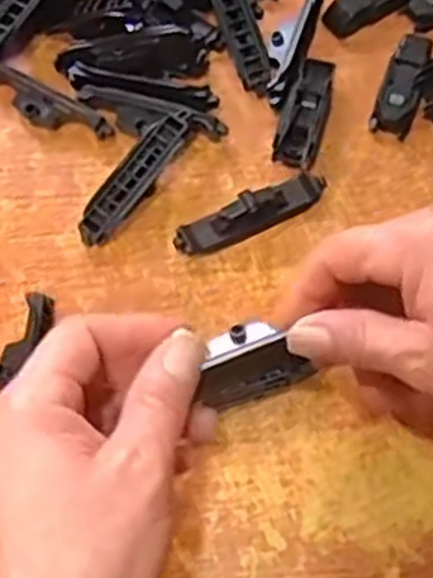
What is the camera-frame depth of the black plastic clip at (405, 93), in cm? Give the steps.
Edge pixels: (419, 34), (386, 133)
Physical size across the line of sight ≈ 5.7 cm
Size in the image = √((419 − 386)² + (133 − 34)²) = 104 px
Focal length ≈ 840 px
Distance = focal length × physical size ÷ size in the image = 840 × 5.7 ÷ 104 = 46.0 cm
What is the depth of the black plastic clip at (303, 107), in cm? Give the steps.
Edge pixels: (319, 59), (288, 167)
Physical size across the line of sight ≈ 6.0 cm
Size in the image = √((319 − 288)² + (167 − 59)²) = 112 px
Distance = focal length × physical size ÷ size in the image = 840 × 6.0 ÷ 112 = 45.0 cm
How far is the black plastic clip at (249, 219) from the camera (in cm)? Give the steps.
Edge pixels: (175, 248), (323, 178)
Physical size across the line of sight ≈ 8.2 cm
Size in the image = √((323 − 175)² + (248 − 178)²) = 164 px
Distance = focal length × physical size ÷ size in the image = 840 × 8.2 ÷ 164 = 42.0 cm
